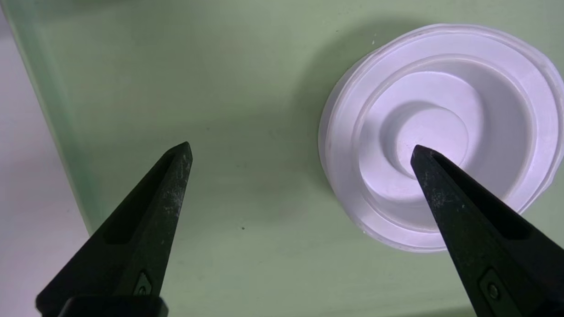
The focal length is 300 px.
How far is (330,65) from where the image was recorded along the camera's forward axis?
0.16 m

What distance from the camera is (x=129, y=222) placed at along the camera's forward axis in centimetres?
8.0

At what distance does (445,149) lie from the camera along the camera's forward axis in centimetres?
14.3

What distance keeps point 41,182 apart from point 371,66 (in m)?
0.20

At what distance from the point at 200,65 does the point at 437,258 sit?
0.18m

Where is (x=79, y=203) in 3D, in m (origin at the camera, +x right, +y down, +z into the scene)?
(-0.124, 0.028, 0.178)

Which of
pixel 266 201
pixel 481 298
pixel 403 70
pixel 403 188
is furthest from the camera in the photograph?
pixel 266 201

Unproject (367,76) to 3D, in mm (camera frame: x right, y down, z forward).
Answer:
(36, -35, 126)

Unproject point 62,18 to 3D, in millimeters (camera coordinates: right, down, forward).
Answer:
(-118, -75, 157)

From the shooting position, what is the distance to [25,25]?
157 millimetres

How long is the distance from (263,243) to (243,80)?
96mm

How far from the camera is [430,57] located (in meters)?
0.13

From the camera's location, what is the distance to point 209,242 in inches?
7.10

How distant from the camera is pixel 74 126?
0.553ft

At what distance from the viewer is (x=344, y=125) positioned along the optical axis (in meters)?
0.13

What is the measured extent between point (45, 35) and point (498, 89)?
0.748 ft

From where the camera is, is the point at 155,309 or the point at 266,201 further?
the point at 266,201

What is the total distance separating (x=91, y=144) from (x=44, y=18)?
0.07 metres

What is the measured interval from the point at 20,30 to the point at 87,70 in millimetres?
40

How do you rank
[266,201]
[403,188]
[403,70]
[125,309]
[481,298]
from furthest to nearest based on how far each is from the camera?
[266,201], [403,188], [403,70], [481,298], [125,309]

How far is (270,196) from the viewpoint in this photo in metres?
0.17

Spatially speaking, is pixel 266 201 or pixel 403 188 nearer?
pixel 403 188

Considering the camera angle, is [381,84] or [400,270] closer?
[381,84]
